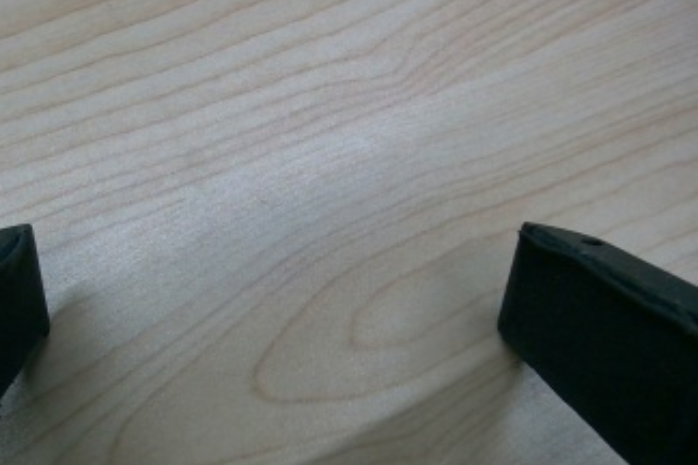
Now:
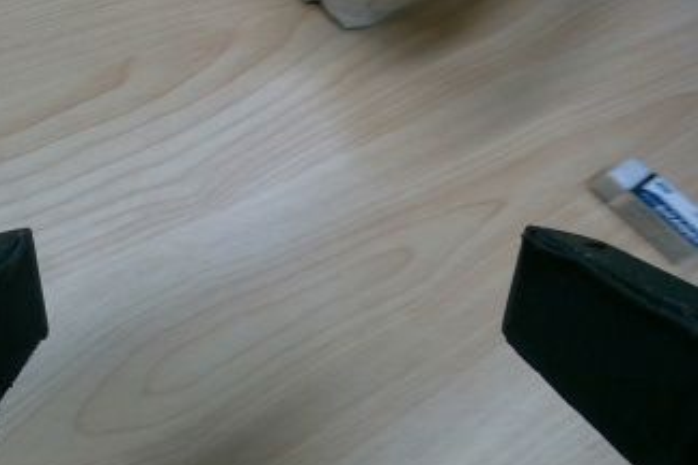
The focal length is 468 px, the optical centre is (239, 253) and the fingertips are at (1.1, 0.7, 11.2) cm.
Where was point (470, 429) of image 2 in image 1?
out of view
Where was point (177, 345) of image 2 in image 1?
[394, 277]
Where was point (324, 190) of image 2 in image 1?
[580, 70]
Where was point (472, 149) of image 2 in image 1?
out of view
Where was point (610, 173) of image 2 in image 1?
out of view
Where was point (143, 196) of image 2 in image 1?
[320, 74]
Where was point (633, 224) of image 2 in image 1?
out of view
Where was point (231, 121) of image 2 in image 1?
out of view
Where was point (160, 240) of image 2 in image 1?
[351, 131]
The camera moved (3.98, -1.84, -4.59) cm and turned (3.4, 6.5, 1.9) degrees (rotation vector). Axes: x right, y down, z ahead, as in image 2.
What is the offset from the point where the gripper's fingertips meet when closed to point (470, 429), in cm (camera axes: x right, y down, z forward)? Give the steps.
In image 1: out of view, so can't triangulate
Depth: about 14.2 cm
Right of the camera = (x - centre x) * depth / focal length = (470 - 239) * 14.2 / 468 = 7.0 cm
Down from the camera = (y - centre y) * depth / focal length = (429 - 253) * 14.2 / 468 = 5.3 cm
Offset = (right, down, depth) - fingertips = (7.0, 5.3, 14.2) - (1.1, 0.7, 11.2) = (5.9, 4.6, 3.0) cm
Would the fingertips close on that exact spot? no
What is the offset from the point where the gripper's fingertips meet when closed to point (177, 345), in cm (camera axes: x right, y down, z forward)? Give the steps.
In image 1: (394, 277)
Lens distortion: small
With the camera's turn undone = (394, 277) rotated by (-3.4, -6.5, -1.9) degrees = (339, 300)
Parallax in x = 339 - 177 = 162 px
Pixels from centre = 339 - 239 = 100 px
Depth = (focal length * move right - pixels from centre * move ahead) / parallax = (468 * 3.98 - 100 * (-4.59)) / 162 = (1862.64 - (-459)) / 162 = 2321.64 / 162 = 14.3 cm
Right of the camera = (x - centre x) * depth / focal length = (177 - 239) * 14.3 / 468 = -1.9 cm
Down from the camera = (y - centre y) * depth / focal length = (345 - 253) * 14.3 / 468 = 2.8 cm
Offset = (right, down, depth) - fingertips = (-1.9, 2.8, 14.3) - (1.1, 0.7, 11.2) = (-3.0, 2.1, 3.1) cm
Would the fingertips close on that exact spot? no
